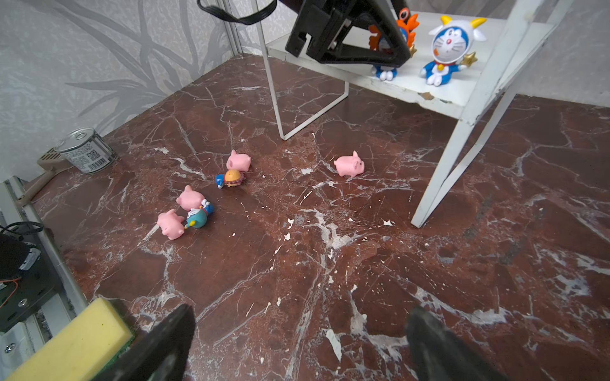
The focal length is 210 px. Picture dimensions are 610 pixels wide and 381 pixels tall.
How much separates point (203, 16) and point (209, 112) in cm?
39.0

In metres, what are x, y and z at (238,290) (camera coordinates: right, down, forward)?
(-0.074, 0.119, 0.275)

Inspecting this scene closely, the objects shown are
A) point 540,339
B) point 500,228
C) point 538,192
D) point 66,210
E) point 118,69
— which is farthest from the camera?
point 118,69

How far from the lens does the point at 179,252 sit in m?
0.321

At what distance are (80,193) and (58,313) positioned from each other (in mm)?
242

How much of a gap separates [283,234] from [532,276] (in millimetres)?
293

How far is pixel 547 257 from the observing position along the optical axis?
0.813 ft

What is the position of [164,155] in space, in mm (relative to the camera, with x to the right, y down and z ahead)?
(-295, -75, 477)

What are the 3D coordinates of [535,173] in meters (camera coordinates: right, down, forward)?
(0.353, -0.026, 0.317)

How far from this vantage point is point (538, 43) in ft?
0.708

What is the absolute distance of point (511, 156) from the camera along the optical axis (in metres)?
0.341

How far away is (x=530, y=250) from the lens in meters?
0.255

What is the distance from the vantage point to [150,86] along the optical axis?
2.182 feet

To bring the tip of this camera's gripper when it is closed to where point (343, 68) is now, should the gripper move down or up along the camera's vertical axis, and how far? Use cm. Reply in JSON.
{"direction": "up", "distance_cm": 17.9}

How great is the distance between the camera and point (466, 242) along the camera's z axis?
0.271 m

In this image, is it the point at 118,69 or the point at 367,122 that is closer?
the point at 367,122

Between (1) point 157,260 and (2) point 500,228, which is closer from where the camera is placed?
(2) point 500,228

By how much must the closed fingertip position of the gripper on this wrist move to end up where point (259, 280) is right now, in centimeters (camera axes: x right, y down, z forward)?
(-4.7, 5.7, 18.5)

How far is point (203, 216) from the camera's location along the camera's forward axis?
0.333m

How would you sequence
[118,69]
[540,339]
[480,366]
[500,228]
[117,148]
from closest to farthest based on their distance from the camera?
[480,366]
[540,339]
[500,228]
[117,148]
[118,69]

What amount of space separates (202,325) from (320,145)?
12.82 inches

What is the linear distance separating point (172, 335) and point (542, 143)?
533 millimetres

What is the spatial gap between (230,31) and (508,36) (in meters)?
0.878

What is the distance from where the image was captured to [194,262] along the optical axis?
308 mm

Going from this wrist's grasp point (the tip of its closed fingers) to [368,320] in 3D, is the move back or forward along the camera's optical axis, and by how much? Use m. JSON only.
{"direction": "forward", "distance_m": 0.141}

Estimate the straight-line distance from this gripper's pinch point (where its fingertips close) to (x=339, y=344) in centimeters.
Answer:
17.2
